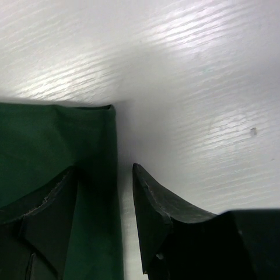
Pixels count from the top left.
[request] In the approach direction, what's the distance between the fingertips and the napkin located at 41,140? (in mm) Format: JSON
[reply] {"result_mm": 16}
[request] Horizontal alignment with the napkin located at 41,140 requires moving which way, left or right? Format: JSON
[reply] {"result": "left"}
